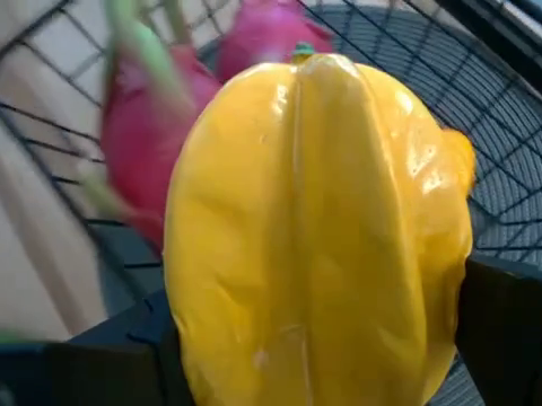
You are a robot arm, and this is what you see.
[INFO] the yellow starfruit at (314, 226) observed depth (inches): 2.8
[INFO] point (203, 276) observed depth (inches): 2.8
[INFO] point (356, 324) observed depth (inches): 2.7
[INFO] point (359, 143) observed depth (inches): 2.7
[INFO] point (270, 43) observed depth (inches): 8.4
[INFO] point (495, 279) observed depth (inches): 2.8
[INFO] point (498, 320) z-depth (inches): 2.7
